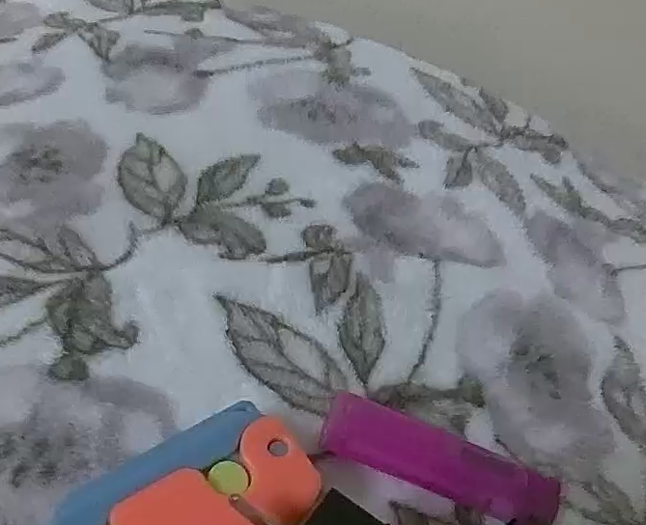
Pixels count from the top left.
the point at 493,379 depth (cm)	20.0
the point at 129,2 camera depth (cm)	31.8
farther object (the point at 622,280 | the point at 575,115)	point at 575,115
the point at 508,516 camera range (cm)	16.3
